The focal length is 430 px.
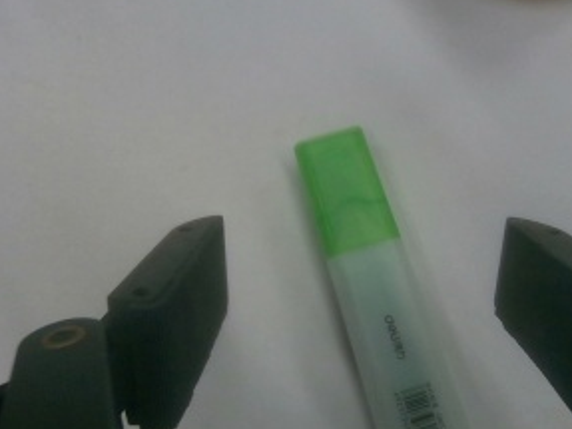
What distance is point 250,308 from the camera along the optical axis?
143mm

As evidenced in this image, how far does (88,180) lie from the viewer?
16.2 cm

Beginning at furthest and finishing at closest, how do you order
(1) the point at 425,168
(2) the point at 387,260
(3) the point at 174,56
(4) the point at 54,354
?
(3) the point at 174,56 > (1) the point at 425,168 > (2) the point at 387,260 > (4) the point at 54,354

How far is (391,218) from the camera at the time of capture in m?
0.133

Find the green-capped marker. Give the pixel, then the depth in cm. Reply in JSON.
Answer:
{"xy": [369, 274], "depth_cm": 12.7}

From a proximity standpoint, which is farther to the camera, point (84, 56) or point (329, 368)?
point (84, 56)

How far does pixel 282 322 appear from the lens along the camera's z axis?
0.141m

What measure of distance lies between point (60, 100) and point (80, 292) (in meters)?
0.076

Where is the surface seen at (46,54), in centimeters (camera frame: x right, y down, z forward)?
(-9.5, -6.4, 18.1)

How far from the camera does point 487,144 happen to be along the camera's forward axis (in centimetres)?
15.3

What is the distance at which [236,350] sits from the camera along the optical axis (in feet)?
0.459

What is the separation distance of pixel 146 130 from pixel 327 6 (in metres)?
0.088

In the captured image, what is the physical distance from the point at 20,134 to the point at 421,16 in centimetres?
16.2

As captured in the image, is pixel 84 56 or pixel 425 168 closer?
pixel 425 168

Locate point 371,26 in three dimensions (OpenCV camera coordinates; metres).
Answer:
(0.035, -0.076, 0.172)

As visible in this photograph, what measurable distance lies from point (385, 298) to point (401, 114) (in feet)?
0.237

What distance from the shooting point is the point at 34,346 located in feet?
0.219

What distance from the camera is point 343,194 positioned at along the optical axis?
0.446ft
